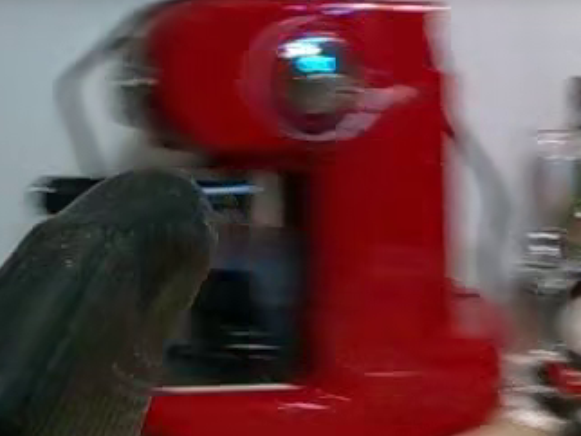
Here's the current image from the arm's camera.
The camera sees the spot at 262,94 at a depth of 0.442 metres.
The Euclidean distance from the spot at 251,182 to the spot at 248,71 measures 0.088 metres.
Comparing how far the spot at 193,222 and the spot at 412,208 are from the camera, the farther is the spot at 412,208.
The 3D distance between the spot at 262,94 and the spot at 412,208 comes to 0.119 metres.
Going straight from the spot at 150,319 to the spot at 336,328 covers 0.397 metres.
